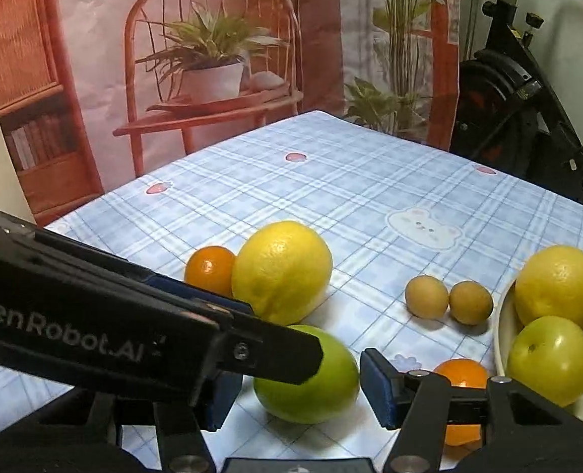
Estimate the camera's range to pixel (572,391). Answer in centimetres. 12.2cm
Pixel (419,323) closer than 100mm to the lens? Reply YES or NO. NO
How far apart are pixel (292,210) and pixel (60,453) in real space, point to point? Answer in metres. 0.283m
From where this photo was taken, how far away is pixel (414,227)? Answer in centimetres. 29.0cm
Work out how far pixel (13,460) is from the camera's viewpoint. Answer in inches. 1.7in
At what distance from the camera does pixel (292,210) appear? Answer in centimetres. 32.3cm
